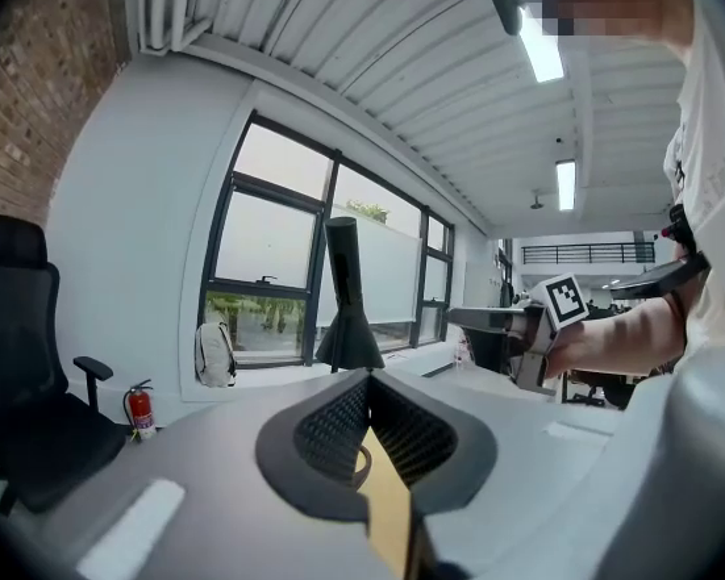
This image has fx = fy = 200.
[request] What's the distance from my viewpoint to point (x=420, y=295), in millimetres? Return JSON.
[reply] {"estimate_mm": 2875}
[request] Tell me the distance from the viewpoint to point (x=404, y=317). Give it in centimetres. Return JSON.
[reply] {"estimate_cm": 274.1}
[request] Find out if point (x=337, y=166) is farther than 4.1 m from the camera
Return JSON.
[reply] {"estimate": false}
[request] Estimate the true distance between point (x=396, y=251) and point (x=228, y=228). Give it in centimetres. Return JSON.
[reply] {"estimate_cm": 193.0}
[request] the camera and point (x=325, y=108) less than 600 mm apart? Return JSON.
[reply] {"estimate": false}
